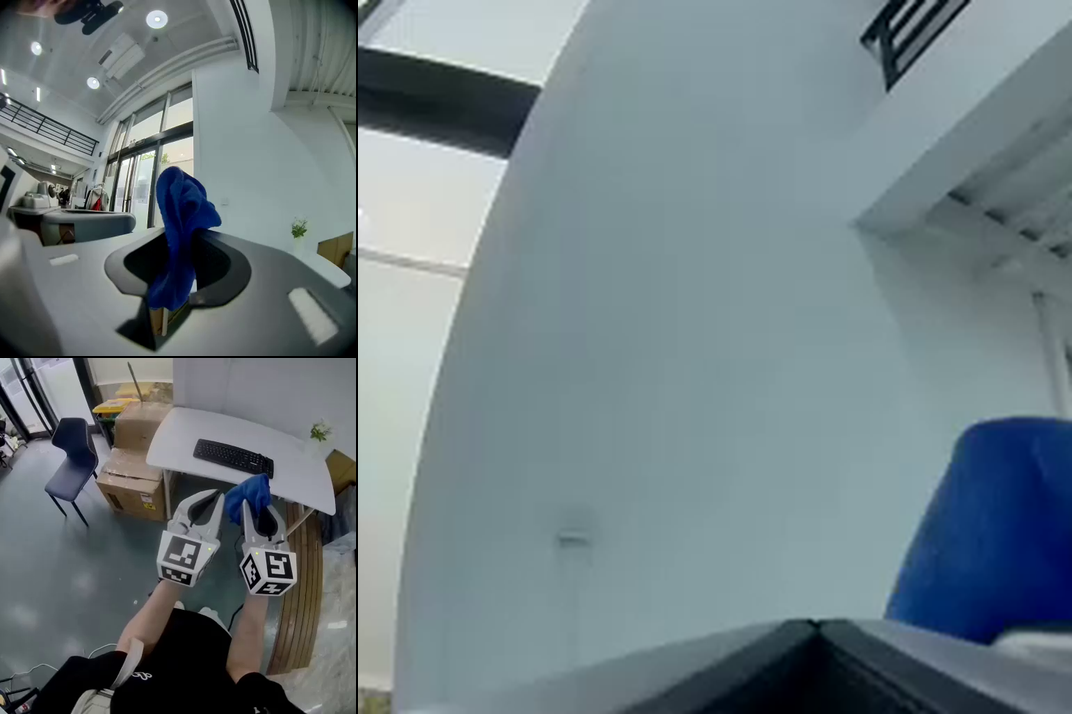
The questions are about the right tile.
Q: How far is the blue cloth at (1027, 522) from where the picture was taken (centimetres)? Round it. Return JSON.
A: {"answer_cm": 11}
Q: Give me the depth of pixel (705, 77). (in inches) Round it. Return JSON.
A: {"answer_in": 71}
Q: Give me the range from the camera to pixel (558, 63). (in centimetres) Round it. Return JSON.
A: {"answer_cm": 158}
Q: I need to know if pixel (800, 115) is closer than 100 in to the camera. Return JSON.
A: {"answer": true}
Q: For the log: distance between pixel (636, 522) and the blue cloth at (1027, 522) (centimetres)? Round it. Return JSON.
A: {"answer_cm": 116}
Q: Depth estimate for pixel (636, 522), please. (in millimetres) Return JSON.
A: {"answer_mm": 1172}
